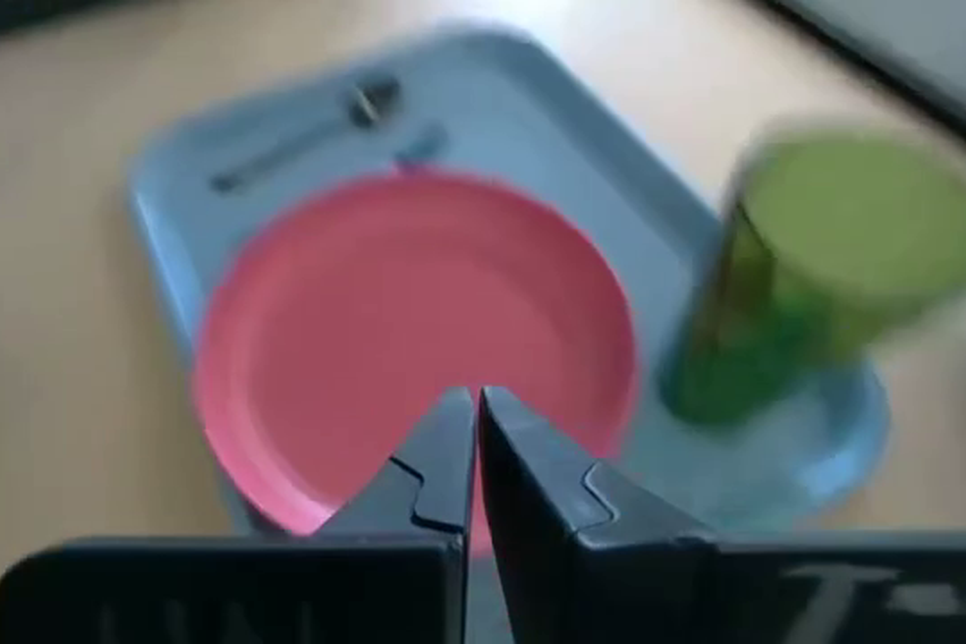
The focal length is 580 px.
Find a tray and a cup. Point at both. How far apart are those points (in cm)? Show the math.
Tray: at (532, 133), depth: about 46.0 cm
Cup: at (861, 233), depth: about 22.6 cm
Offset across the image: about 14.5 cm
Depth offset = 46.0 - 22.6 = 23.4 cm
Total distance = sqrt(offset across the image^2 + depth offset^2) = sqrt(14.5^2 + 23.4^2) = 27.5 cm
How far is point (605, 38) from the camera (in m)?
0.529
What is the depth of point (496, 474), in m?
0.089
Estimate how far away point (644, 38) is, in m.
0.528
